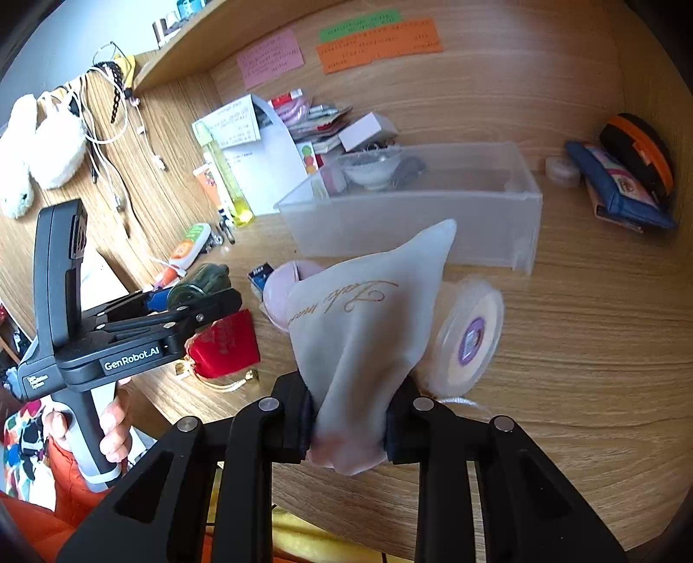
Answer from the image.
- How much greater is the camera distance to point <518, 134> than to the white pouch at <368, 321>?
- 8.5 inches.
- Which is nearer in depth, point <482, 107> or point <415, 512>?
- Point <415, 512>.
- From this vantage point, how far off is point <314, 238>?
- 10.9 inches.
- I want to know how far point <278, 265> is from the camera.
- 12.7 inches.
